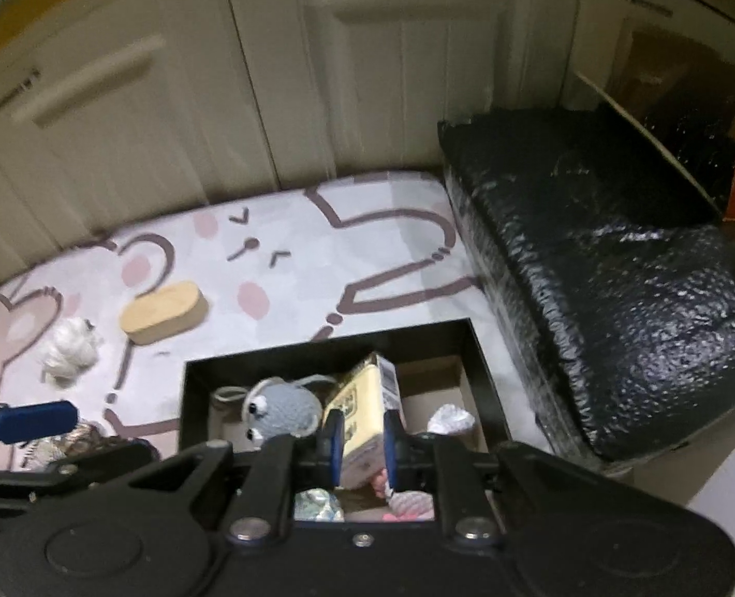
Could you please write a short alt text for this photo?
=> A robot gripper reaches over an open dark box of small items on a white cloth with a cartoon pattern.
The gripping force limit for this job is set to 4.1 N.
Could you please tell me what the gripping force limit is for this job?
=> The gripping force limit for this job is 4.1 N.
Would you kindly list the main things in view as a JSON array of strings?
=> ["black gripper", "open dark box", "grey knitted toy with eyes", "pale yellow carton", "crumpled white item", "light wooden block with rounded ends", "white bundle", "patterned cloth", "large object wrapped in shiny black plastic", "cabinet doors"]
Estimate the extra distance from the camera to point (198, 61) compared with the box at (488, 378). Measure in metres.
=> Approx. 0.073 m.
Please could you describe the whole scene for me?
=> A black gripper is held above an open dark box containing a grey knitted toy, a pale yellow carton and a few other small items. The box sits on a white cloth with brown line drawings and pink spots, with a wooden block and a white bundle to the left. A large object wrapped in shiny black plastic is on the right, and pale cabinet doors stand behind.
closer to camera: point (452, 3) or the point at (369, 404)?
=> The point at (369, 404).
